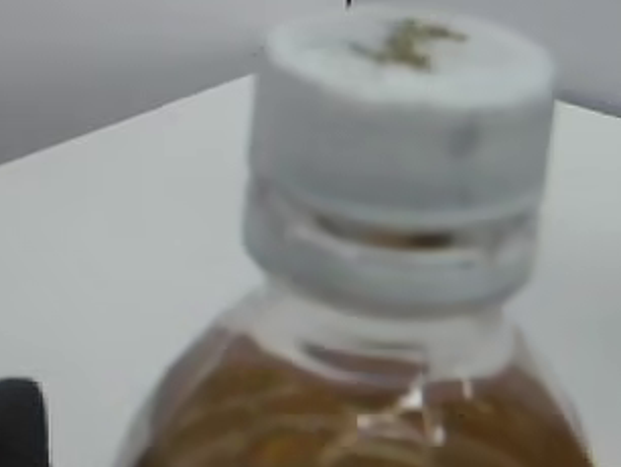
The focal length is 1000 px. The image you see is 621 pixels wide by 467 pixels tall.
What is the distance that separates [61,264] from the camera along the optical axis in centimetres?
47.0

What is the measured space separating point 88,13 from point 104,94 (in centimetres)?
5.9

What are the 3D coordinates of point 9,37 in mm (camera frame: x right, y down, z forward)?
(-179, -117, 597)

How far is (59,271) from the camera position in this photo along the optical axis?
46.5cm

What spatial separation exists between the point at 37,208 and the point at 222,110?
169 millimetres

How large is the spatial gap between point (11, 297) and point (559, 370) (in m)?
0.236

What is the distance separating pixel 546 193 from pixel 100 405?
0.292 metres

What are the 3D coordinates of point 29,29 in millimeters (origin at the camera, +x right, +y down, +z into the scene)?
(-169, -123, 604)

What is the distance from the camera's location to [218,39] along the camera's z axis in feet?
2.364

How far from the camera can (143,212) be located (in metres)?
0.518

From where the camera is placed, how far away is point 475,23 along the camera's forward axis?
73.4 centimetres

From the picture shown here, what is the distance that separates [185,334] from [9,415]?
1.044 feet

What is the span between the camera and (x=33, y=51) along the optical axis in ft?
2.010

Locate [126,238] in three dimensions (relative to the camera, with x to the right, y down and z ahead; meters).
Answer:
(-0.090, 0.002, 0.495)

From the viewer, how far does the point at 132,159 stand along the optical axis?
573 millimetres

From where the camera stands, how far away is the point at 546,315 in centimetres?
45.5

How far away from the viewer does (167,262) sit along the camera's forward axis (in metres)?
0.476
